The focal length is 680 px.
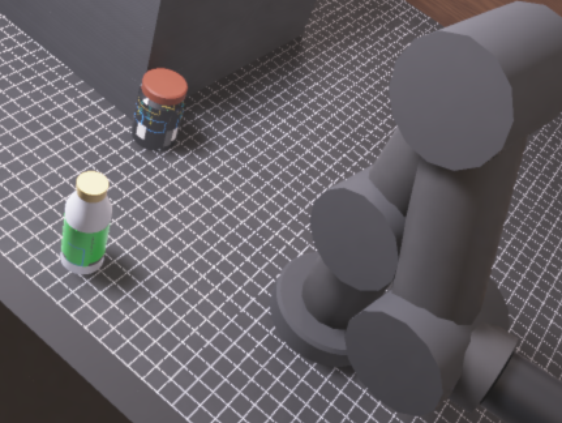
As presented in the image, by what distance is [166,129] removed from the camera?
86.3 centimetres

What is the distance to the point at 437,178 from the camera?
1.798 feet

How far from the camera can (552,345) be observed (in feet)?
2.90

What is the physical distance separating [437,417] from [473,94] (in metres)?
0.42

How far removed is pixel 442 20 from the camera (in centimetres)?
134.7

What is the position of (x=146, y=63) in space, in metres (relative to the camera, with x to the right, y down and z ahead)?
(-0.167, -0.183, 0.844)

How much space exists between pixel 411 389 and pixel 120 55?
0.55 meters

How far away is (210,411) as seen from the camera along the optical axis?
684mm

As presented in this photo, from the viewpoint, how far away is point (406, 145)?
1.888ft

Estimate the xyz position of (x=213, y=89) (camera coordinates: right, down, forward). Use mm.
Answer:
(-101, -181, 1013)

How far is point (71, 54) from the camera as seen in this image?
3.042ft

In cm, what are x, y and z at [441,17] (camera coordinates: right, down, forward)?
(31.7, -38.2, 134.6)

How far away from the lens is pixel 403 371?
1.952ft

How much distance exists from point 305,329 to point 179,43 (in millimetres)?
400

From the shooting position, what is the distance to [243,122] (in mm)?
986
